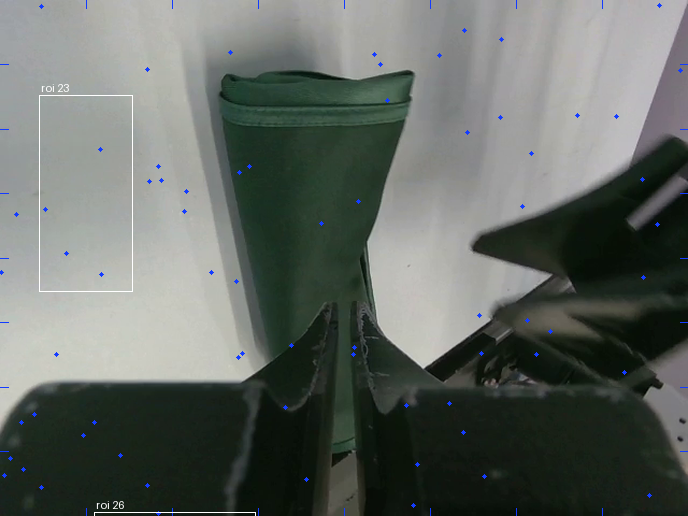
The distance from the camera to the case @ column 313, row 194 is 181 mm.
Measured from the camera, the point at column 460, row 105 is 288 mm away.
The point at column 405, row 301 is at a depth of 344 mm.
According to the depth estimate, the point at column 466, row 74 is 278 mm from the camera.
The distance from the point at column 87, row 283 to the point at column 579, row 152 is 480 mm.
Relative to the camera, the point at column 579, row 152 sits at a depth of 458 mm.
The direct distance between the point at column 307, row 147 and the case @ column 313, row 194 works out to 21 mm.
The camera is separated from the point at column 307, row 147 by 169 mm.
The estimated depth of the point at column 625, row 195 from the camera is 229 mm.
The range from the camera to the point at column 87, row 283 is 170 mm.
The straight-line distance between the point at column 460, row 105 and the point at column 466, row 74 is 20 mm.
